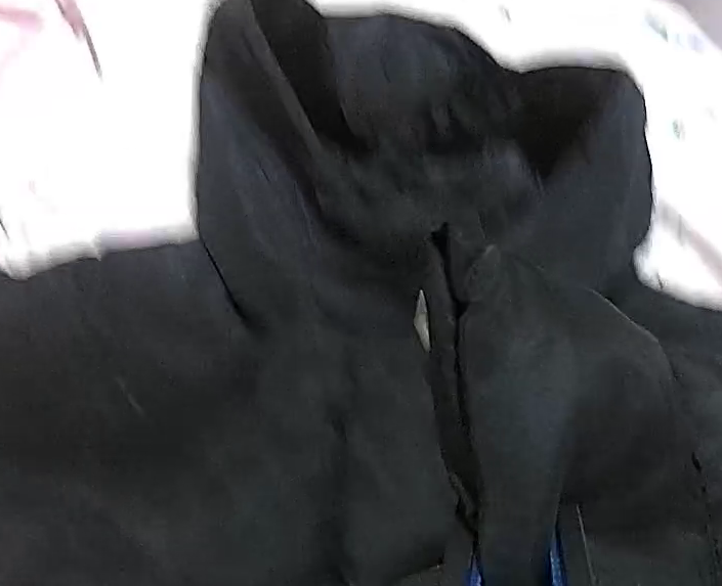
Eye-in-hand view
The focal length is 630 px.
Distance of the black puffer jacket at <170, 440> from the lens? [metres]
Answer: 0.229
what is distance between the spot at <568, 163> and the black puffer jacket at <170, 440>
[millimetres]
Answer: 248
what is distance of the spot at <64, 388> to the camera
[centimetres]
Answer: 22.5
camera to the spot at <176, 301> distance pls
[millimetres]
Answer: 275
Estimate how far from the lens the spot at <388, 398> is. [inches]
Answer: 9.9
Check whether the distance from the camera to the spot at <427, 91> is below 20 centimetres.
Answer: nope
